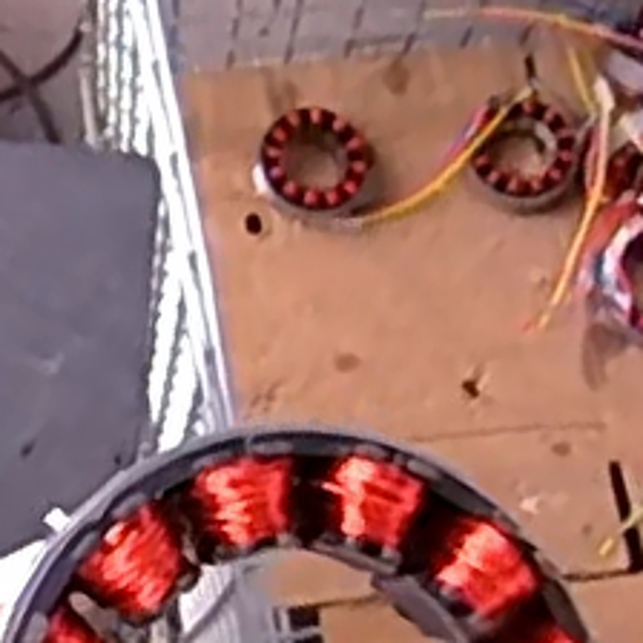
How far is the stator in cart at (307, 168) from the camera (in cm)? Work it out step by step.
Edge pixels: (254, 165), (376, 164)
True size: about 9.8 cm
Apparent size = sqrt((376 - 254)^2 + (165 - 164)^2) = 122 px
Focal length: about 1610 px
Distance from the camera = focal length * true size / apparent size = 1610 * 9.8 / 122 = 129.3 cm
